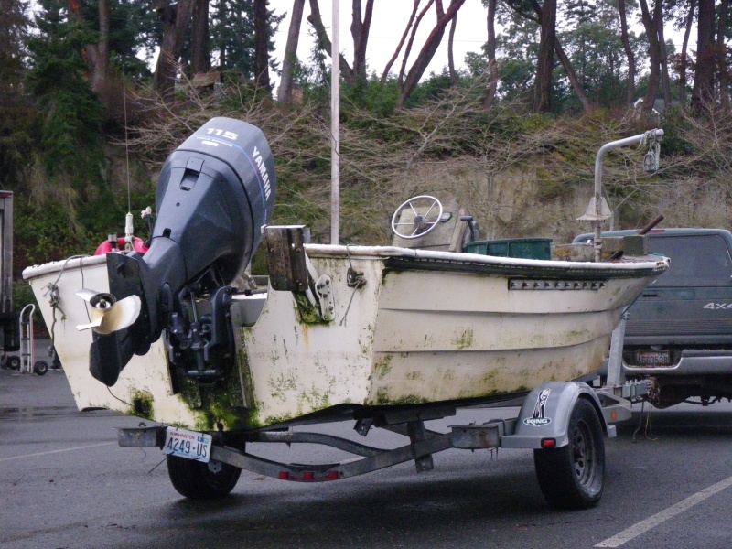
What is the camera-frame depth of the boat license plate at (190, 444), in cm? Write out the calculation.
Edges: (165, 440), (210, 449)
Physical size across the view ~ 26.3 cm
Size in the image = sqrt((210 - 165)**2 + (449 - 440)**2) = 46 px
Focal length ~ 1630 px
Depth = focal length * physical size / size in the image = 1630 * 26.3 / 46 = 931.9 cm
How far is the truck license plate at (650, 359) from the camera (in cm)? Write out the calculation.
Edges: (634, 358), (670, 358)
Physical size across the view ~ 31.7 cm
Size in the image = 670 - 634 = 36 px
Depth = focal length * physical size / size in the image = 1630 * 31.7 / 36 = 1435.3 cm
